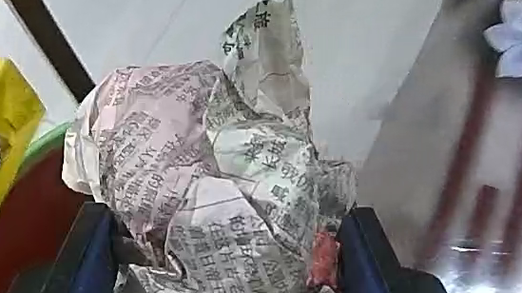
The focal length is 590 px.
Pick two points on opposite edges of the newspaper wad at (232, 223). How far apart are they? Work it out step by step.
True size ≈ 4.9 cm
Edges: (123, 257), (352, 188)
Apparent size = √((352 - 123)² + (257 - 188)²) = 239 px
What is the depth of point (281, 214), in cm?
10.4
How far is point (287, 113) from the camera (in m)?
0.12
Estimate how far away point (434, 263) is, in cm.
22.4
